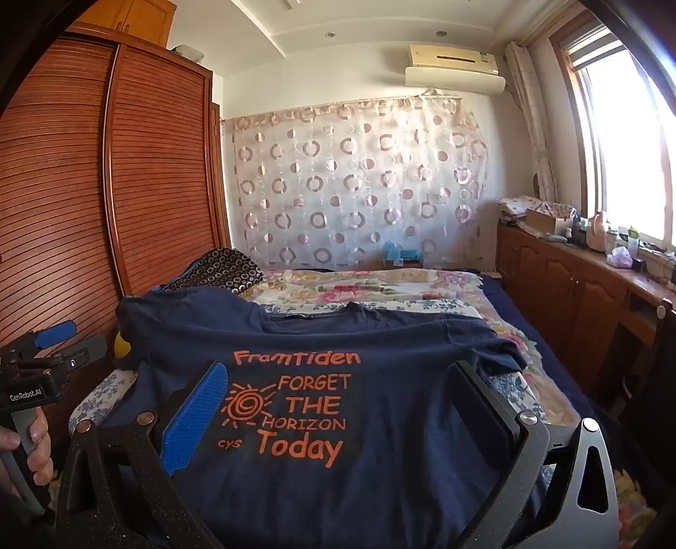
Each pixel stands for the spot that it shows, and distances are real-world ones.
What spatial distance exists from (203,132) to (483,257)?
2.30 meters

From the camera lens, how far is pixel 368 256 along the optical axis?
2.27 metres

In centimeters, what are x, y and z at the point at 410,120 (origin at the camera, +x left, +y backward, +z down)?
(-58.5, -178.2, -135.8)

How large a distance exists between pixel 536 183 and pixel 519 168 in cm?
20.6

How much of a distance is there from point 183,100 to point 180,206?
60.5 centimetres

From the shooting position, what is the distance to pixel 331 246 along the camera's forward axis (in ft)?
7.53

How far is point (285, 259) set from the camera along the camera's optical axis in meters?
2.42

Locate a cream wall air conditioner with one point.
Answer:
[454, 63]

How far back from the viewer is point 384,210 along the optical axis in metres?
2.11

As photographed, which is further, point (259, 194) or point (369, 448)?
point (259, 194)

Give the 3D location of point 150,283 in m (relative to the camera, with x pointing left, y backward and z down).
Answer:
(0.810, -0.920, -0.018)

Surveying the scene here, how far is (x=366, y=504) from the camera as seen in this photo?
7.40 inches

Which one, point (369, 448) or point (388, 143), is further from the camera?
point (388, 143)

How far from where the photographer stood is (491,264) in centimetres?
204.7

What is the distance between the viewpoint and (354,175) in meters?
2.04

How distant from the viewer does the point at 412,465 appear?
8.68 inches

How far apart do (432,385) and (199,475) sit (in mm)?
313

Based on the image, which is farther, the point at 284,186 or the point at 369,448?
the point at 284,186
